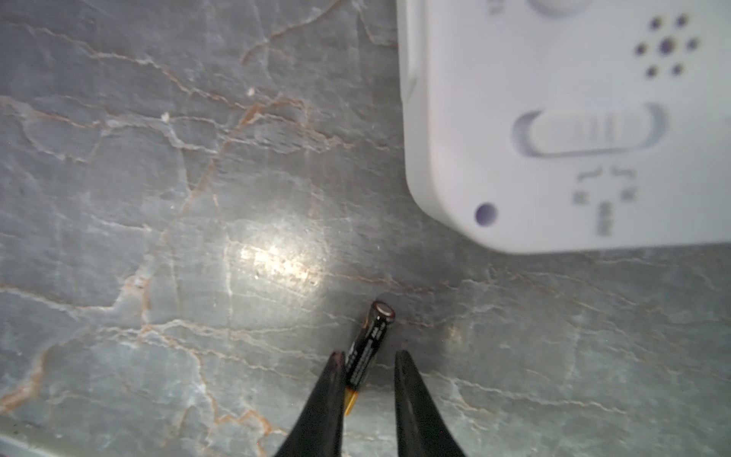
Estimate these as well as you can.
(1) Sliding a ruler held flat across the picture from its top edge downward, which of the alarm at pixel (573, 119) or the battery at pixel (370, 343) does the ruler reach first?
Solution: the alarm
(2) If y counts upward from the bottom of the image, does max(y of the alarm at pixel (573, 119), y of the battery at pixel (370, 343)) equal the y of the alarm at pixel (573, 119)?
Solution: yes
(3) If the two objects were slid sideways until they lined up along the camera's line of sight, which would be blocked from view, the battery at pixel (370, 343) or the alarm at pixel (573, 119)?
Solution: the battery
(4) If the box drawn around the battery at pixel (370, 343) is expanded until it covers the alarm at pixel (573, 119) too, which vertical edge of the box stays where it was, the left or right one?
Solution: left
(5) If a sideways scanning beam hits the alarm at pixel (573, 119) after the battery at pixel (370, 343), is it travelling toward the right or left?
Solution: right
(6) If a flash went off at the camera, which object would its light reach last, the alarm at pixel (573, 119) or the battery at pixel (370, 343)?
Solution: the battery
